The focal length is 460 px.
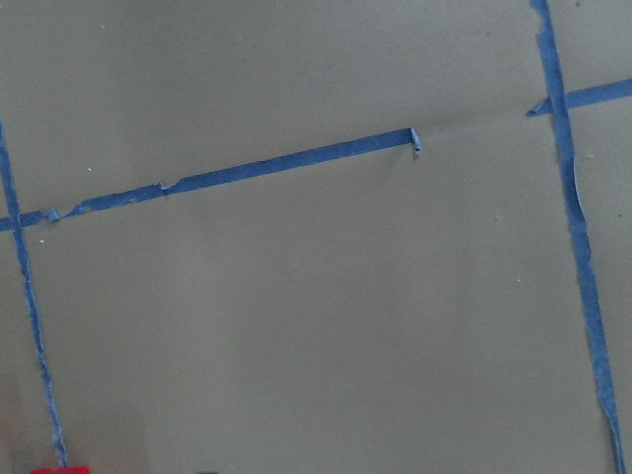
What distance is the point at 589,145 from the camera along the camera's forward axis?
0.28 meters

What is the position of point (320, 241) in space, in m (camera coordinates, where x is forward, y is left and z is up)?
(0.316, -0.002, -0.004)

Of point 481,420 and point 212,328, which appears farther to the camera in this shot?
point 212,328

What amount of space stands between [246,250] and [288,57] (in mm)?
137

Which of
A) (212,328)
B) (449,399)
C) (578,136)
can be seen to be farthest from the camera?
(212,328)

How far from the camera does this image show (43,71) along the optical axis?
34.5 cm

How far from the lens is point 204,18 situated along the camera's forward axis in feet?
1.06

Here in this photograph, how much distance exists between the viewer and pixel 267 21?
315 millimetres

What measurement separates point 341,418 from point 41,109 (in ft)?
1.05

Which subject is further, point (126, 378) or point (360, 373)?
point (126, 378)

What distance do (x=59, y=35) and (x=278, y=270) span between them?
0.24m

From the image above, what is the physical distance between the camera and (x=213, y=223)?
328 mm

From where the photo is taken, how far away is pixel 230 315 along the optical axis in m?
0.33

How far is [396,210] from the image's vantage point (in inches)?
12.05

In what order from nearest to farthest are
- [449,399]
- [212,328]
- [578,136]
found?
[578,136], [449,399], [212,328]

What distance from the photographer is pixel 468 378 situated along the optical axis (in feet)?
1.00

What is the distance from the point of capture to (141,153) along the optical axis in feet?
1.10

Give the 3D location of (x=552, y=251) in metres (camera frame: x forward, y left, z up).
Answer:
(0.291, -0.150, -0.010)

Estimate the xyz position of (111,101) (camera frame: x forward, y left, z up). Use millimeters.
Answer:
(337, 152, 99)

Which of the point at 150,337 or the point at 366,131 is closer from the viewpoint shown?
the point at 366,131

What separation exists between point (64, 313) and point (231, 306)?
0.442ft

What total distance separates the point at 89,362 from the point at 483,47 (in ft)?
1.18

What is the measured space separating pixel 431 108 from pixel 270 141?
0.11 metres
